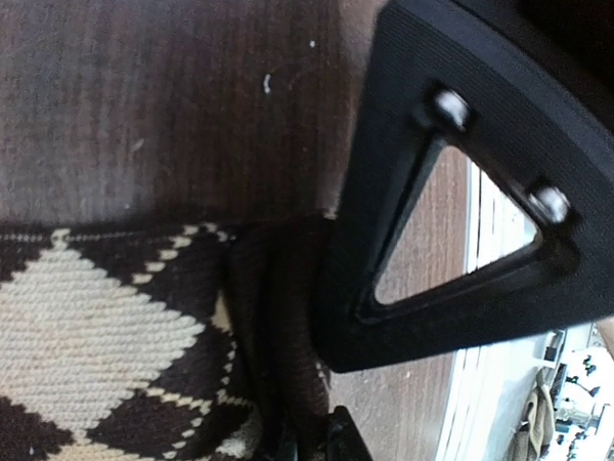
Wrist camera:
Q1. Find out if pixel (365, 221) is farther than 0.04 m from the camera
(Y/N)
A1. Y

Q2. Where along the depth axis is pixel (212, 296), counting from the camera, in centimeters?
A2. 7.7 cm

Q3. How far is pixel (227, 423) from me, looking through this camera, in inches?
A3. 3.2 in

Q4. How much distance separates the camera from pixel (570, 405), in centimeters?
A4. 200.5 cm

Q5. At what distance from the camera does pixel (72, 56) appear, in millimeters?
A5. 52 mm

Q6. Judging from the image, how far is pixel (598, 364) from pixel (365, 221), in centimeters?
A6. 337.5 cm

